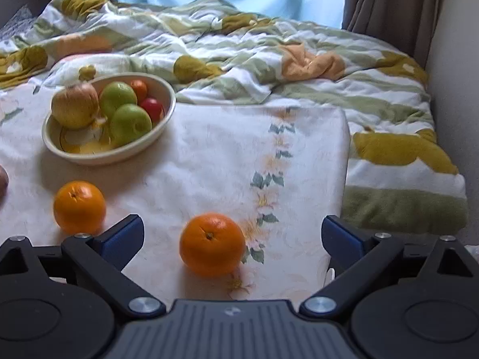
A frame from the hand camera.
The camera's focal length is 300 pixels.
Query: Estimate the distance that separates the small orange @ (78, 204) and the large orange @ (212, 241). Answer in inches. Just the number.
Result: 5.3
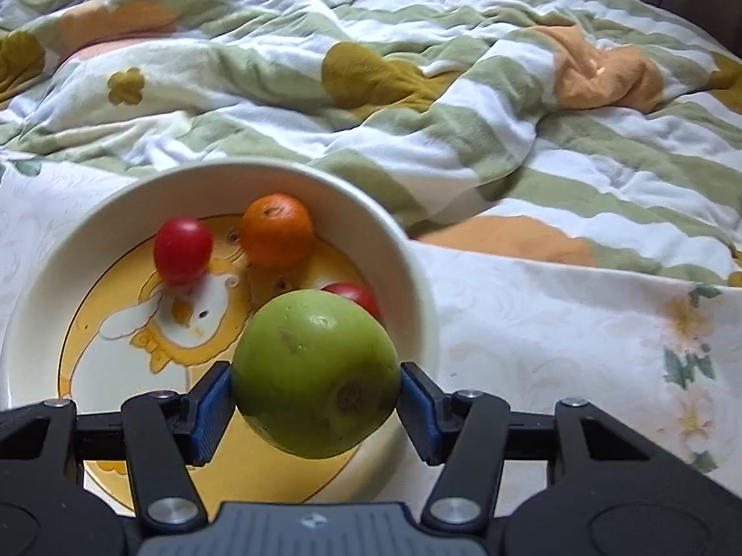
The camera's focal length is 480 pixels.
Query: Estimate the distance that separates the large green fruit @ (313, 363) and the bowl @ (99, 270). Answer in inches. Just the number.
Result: 6.6
